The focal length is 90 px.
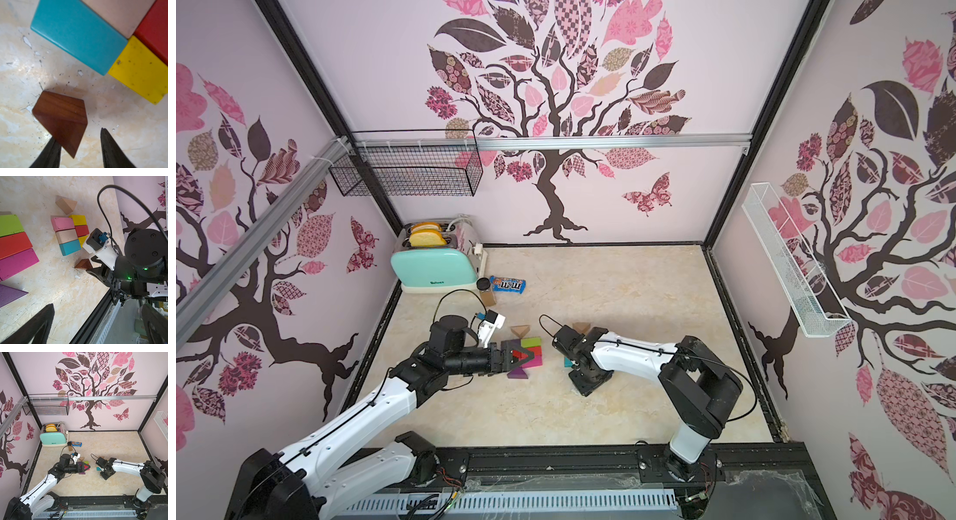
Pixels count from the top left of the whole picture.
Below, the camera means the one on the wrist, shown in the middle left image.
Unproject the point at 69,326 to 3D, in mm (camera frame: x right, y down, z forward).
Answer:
(-37, 164, 261)

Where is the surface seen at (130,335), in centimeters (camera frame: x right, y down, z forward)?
(29.1, 44.3, 56.9)

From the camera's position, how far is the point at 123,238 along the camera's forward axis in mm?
648

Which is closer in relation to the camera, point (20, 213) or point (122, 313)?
point (20, 213)

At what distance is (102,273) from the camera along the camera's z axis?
0.23 metres

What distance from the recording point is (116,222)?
572 mm

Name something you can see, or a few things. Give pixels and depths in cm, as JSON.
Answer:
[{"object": "tan triangle", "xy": [66, 205], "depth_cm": 25.2}]

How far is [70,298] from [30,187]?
0.27 meters

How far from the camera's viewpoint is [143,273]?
14.6 cm

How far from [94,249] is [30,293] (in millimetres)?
151

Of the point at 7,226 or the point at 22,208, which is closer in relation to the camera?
the point at 7,226

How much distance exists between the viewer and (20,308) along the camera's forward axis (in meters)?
0.19

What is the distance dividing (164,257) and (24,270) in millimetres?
239

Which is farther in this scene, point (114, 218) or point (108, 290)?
point (114, 218)

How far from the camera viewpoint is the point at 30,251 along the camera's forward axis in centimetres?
19.3

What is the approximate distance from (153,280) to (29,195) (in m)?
0.31

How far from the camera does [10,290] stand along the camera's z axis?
6.19 inches

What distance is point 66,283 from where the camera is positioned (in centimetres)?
26.4
